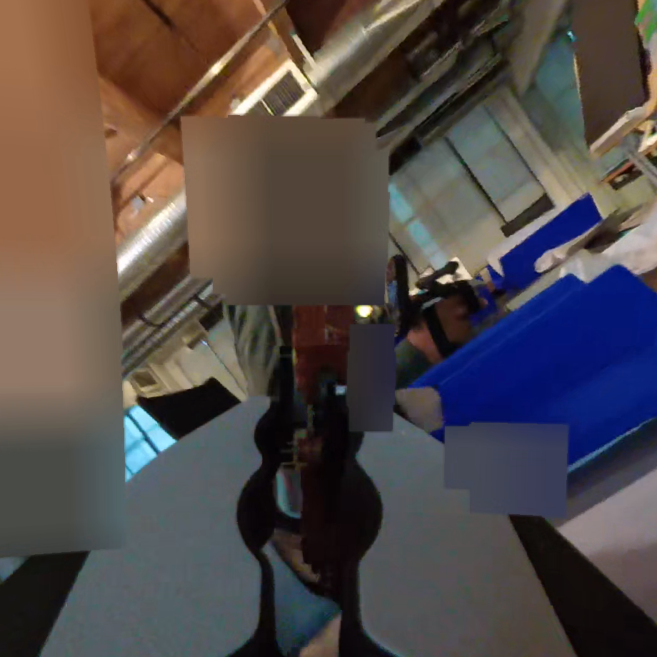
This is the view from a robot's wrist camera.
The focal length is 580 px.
How far into the scene is the spot at (598, 398), counting from the camera?
(1) 39 cm
(2) 26 cm
(3) 18 cm
(4) 12 cm
1
What's the camera depth reading for the spot at (111, 624)?
(1) 51 cm
(2) 13 cm
(3) 26 cm
(4) 7 cm
4
What's the difference between how far the spot at (320, 618) is and how far the spot at (316, 430) is from the camera?
(1) 45 cm
(2) 25 cm
2
Compute the depth of the spot at (128, 26) in camera coordinates.
(1) 736 cm
(2) 424 cm
2
